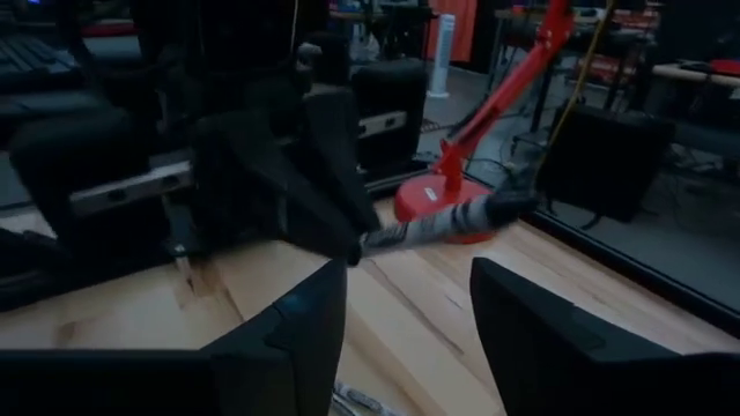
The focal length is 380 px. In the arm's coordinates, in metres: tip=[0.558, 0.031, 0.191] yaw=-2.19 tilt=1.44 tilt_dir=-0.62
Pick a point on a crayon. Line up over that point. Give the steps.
Crayon: at (445, 223)
Spot straight below the gripper: (410, 273)
Error right in the image ≈ 0.007 m
Error up in the image ≈ -0.006 m (measured parallel to the ground, though from here the point appears above the landing spot)
Image right, in the arm's axes = (cos(yaw), sin(yaw)) = (cos(-2.19), sin(-2.19)) = (-0.580, -0.814)
Image up, in the arm's axes = (-sin(yaw), cos(yaw)) = (0.814, -0.580)
Move = error right × image right + error up × image up = 0.007 × (-0.580, -0.814) + (-0.006) × (0.814, -0.580) = (-0.009, -0.002) m
New position = tip + move = (0.558, 0.031) + (-0.009, -0.002) = (0.549, 0.029) m
Length of the move = √((-0.009)² + (-0.002)²) = 0.009 m
Lined up before moving (within 0.02 m)? 0.009 < 0.02, so yes
